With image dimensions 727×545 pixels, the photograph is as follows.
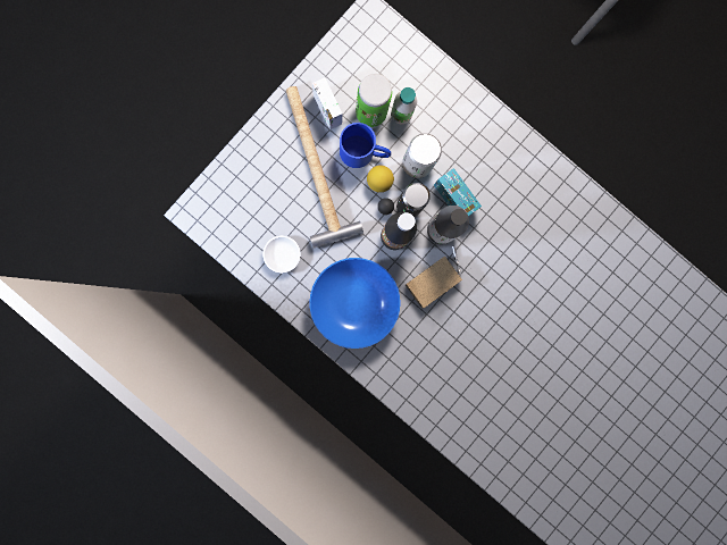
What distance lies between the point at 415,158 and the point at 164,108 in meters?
1.194

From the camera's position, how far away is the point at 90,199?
2112 millimetres

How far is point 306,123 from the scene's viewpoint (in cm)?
136.5

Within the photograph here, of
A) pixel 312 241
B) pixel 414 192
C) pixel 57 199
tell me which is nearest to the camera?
pixel 414 192

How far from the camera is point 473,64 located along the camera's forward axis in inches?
86.38

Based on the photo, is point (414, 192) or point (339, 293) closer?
point (414, 192)

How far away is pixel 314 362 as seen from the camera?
2114mm

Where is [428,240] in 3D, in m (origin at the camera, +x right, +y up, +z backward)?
(0.139, 0.069, -1.385)

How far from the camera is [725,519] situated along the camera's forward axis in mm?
1379

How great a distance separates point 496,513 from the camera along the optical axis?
6.928 ft

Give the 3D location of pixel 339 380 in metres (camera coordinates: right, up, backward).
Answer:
(-0.079, -0.352, -2.114)

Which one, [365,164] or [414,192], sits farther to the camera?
[365,164]

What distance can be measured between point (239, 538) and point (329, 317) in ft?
3.572

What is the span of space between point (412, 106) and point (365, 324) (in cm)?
45.5

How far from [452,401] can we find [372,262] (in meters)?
0.339

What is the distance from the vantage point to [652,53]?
7.296 ft

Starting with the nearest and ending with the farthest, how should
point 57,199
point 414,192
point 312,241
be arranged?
point 414,192 → point 312,241 → point 57,199

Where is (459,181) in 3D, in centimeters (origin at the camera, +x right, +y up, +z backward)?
(19.6, 18.7, -133.1)

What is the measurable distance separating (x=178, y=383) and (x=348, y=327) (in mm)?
360

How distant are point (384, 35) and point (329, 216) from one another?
0.414m

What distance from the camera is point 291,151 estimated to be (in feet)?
4.539

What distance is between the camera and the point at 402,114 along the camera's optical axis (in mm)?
1326
